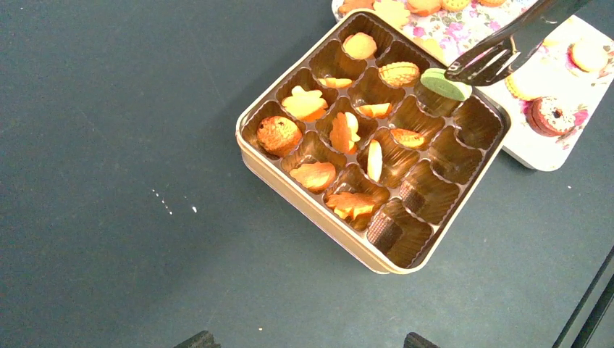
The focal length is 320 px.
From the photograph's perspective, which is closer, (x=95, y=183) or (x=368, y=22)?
(x=95, y=183)

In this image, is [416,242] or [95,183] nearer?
[416,242]

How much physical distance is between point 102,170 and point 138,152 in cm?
3.4

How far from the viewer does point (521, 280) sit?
11.35 inches

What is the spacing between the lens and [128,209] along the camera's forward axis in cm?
27.4

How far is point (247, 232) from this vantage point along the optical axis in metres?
0.278

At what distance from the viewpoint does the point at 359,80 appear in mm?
282

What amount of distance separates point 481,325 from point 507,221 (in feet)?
0.331

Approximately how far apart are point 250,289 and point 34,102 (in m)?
0.268

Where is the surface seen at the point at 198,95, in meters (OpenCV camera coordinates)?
(-0.110, -0.080, 0.312)

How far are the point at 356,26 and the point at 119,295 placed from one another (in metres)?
0.317

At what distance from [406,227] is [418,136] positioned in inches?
3.20

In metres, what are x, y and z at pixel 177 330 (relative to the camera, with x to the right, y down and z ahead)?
(-0.105, 0.123, 0.250)

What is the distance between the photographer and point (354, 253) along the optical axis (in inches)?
10.38

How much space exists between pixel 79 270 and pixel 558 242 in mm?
434

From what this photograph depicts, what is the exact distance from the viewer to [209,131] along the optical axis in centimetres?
30.2

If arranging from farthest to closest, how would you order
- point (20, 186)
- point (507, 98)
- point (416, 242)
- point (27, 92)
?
point (507, 98) → point (27, 92) → point (20, 186) → point (416, 242)

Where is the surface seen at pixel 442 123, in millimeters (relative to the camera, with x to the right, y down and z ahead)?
(116, -46, 275)

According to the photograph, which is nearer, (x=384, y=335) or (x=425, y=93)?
(x=384, y=335)

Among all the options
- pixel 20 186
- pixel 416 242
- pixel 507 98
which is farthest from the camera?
pixel 507 98

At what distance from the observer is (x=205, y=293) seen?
0.260 metres

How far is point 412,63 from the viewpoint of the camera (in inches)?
11.35

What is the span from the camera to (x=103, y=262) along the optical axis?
259 millimetres
